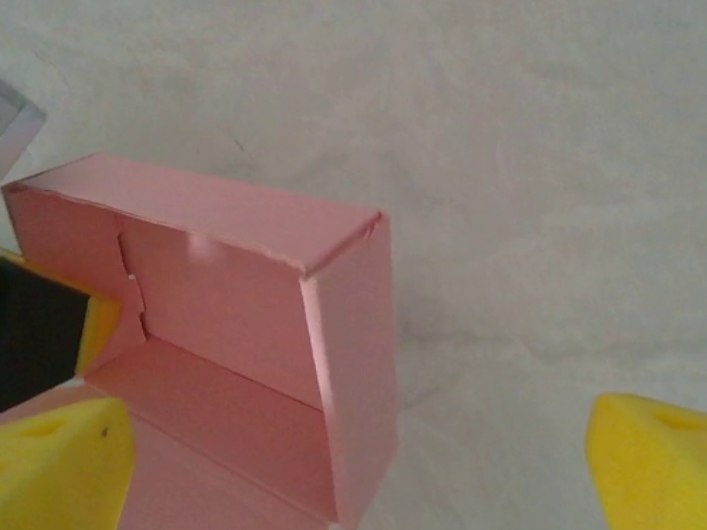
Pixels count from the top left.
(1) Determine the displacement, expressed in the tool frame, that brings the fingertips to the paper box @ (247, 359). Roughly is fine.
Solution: Left by 5 cm, down by 9 cm, forward by 12 cm.
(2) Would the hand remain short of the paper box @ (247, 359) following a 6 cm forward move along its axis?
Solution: Yes.
